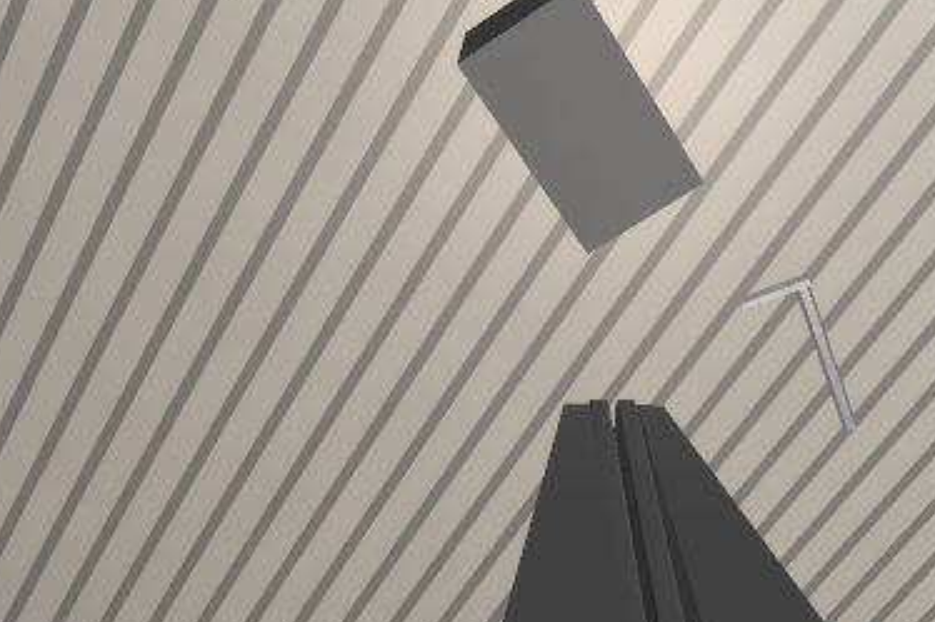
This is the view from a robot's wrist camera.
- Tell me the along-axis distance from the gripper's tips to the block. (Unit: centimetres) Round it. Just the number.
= 24
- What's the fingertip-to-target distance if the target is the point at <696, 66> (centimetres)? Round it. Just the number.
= 32
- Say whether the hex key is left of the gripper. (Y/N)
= N
